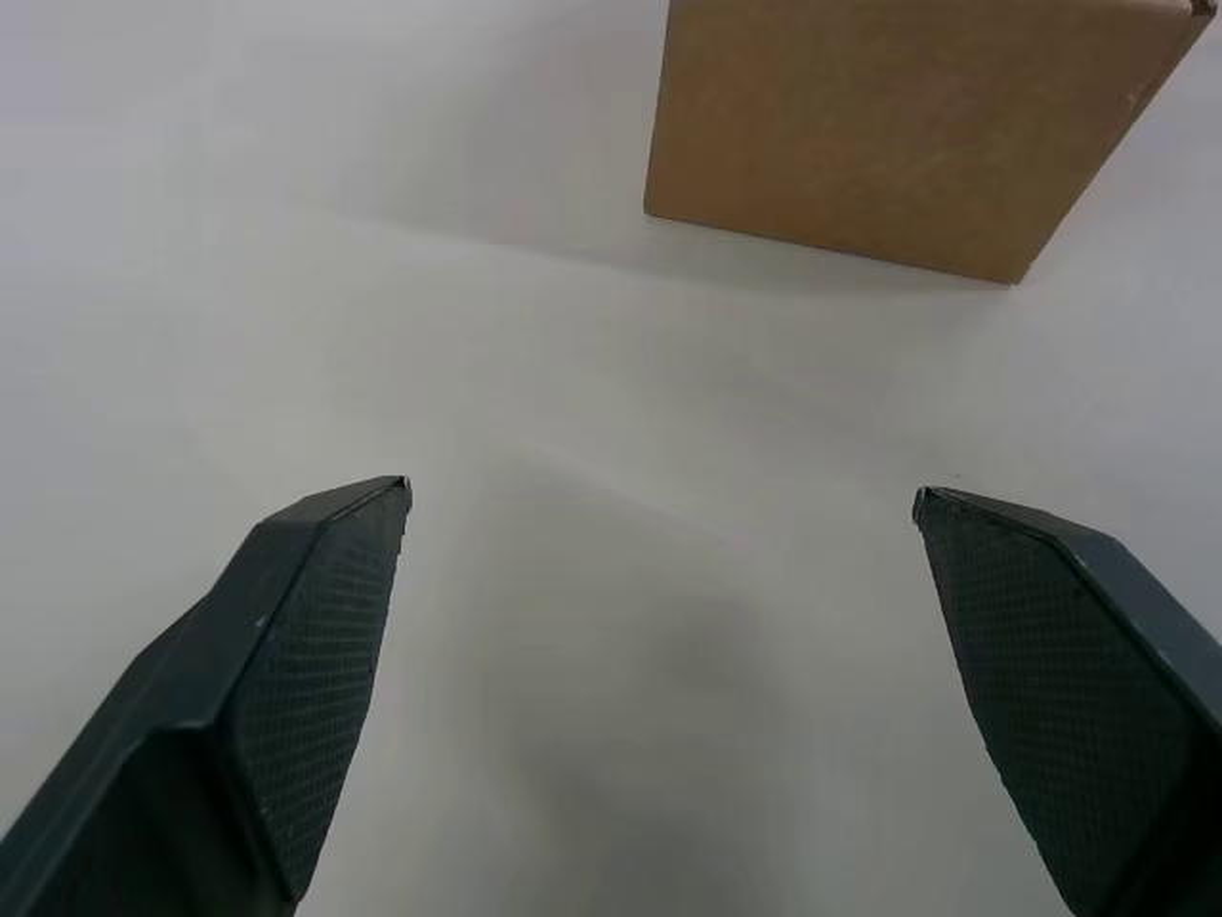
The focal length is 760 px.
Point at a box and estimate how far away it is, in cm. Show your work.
Position in the image: (898, 125)
Edges: (652, 142), (1119, 142)
Size in the image = 1119 − 652 = 467 px
True size ≈ 8.8 cm
Depth = focal length × true size / size in the image = 760 × 8.8 / 467 = 14.3 cm
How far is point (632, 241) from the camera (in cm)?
16.8
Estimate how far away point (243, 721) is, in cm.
5.8
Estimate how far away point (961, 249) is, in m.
0.16
